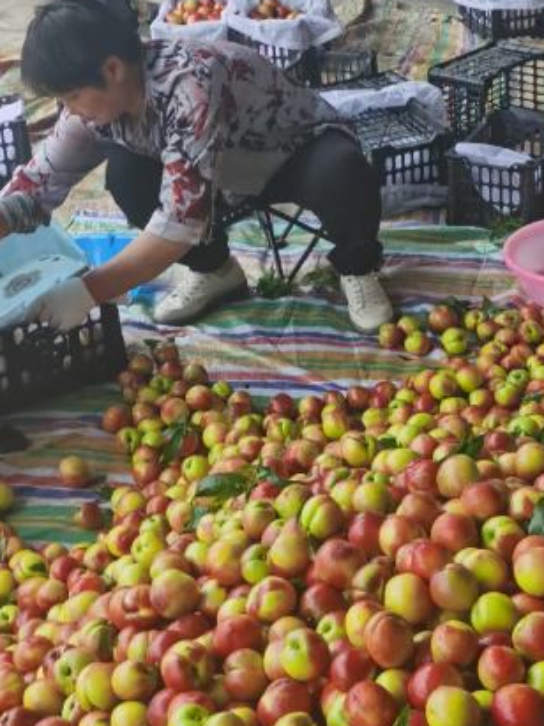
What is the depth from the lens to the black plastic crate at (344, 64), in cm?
577.3
